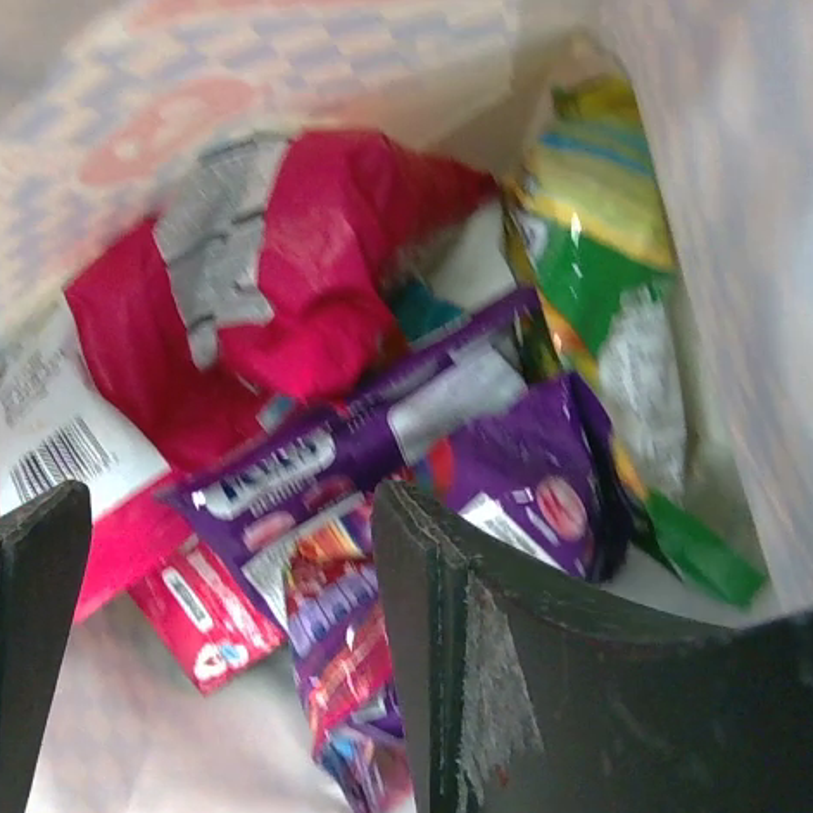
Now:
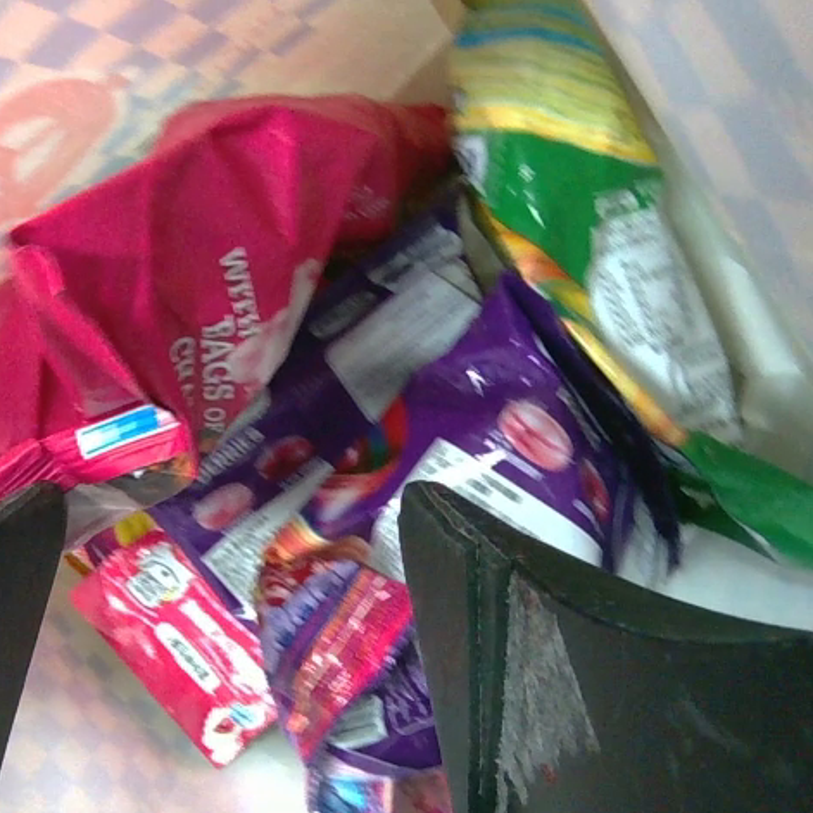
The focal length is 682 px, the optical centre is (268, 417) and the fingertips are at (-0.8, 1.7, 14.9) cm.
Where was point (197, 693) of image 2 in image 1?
[193, 630]
